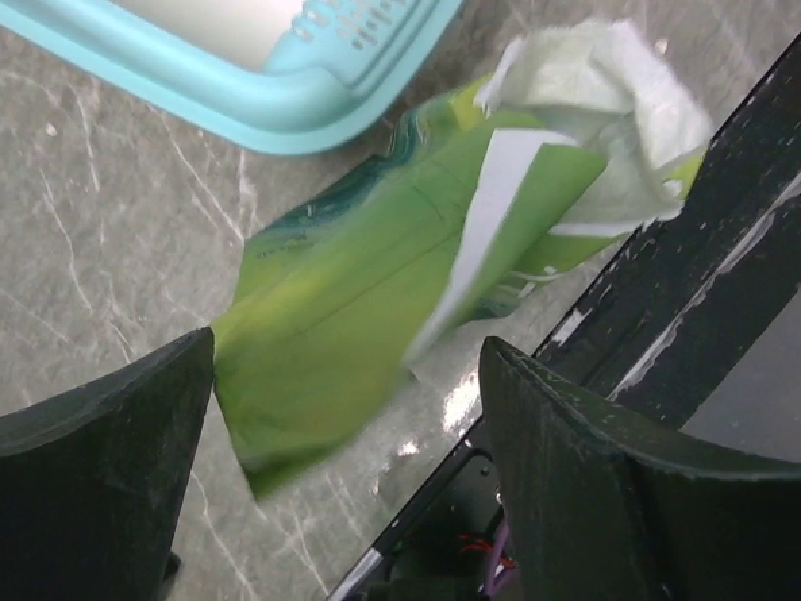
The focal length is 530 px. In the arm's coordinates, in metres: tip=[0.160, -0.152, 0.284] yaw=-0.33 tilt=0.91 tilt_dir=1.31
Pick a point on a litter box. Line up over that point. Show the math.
Litter box: at (385, 10)
Going straight down, the gripper lands at: (346, 343)
Offset right in the picture ~ -0.002 m
Offset up in the picture ~ 0.184 m
Picture right, in the arm's axes = (cos(yaw), sin(yaw)) = (cos(-0.33), sin(-0.33)) = (0.946, -0.324)
Picture up, in the arm's axes = (-sin(yaw), cos(yaw)) = (0.324, 0.946)
Move = offset right * picture right + offset up * picture up = -0.002 * (0.946, -0.324) + 0.184 * (0.324, 0.946) = (0.058, 0.175) m
New position = tip + move = (0.160, -0.152) + (0.058, 0.175) = (0.218, 0.023) m
Length of the move = sqrt(0.058**2 + 0.175**2) = 0.184 m
Lined up before the move (within 0.02 m)? 0.184 >= 0.02, so no
